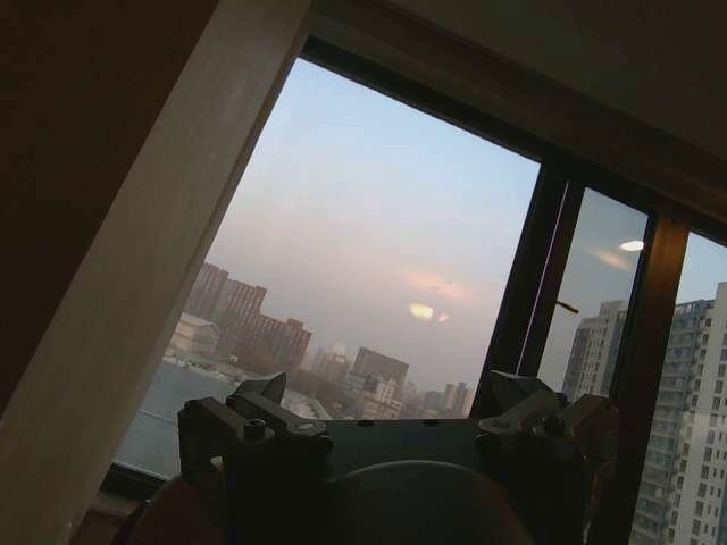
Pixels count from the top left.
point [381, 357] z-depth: 97.3cm
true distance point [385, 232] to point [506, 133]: 39.7cm
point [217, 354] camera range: 91.3cm
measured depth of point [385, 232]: 100.1cm
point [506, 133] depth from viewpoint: 108.9cm
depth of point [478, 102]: 106.9cm
